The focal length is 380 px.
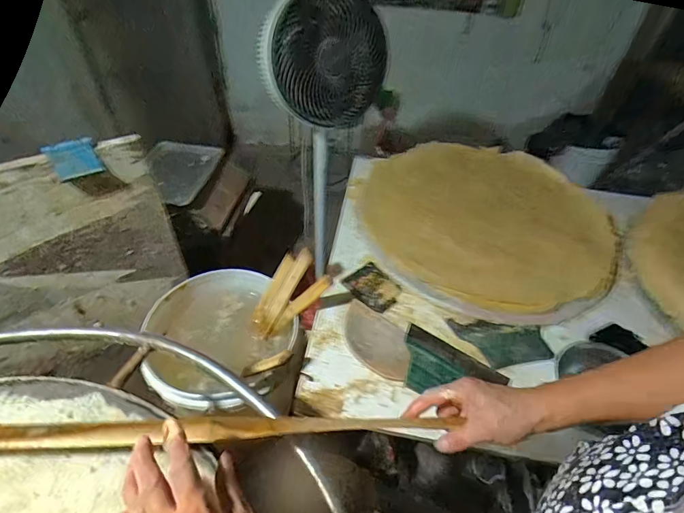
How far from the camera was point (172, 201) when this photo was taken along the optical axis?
113.9 centimetres

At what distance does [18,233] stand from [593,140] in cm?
256.4

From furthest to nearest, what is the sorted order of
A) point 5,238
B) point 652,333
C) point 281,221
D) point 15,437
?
point 281,221, point 652,333, point 5,238, point 15,437

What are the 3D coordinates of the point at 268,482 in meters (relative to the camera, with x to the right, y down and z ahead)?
(-0.173, 0.533, 0.909)

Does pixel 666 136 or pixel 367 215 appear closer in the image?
pixel 367 215

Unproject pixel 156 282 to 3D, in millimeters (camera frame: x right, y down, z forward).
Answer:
(-415, 57, 861)

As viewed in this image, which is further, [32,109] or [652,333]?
[32,109]

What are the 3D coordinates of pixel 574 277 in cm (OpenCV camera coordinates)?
(52.1, 4.8, 86.3)

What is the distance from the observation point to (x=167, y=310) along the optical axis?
78.3 cm

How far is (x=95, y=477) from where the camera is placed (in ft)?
1.292

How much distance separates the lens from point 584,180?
2.036 meters

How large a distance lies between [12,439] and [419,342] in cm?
57.8

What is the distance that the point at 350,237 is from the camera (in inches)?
36.30

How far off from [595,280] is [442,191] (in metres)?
0.424

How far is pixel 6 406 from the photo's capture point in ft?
1.434

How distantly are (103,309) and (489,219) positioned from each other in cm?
96.7

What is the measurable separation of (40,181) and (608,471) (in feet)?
2.612

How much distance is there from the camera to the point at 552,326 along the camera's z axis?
0.776 m

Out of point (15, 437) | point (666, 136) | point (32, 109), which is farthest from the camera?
point (666, 136)

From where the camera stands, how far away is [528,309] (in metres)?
0.787

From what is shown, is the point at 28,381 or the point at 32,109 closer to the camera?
the point at 28,381

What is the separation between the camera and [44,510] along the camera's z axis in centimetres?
37.1

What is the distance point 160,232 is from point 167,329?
0.201 m
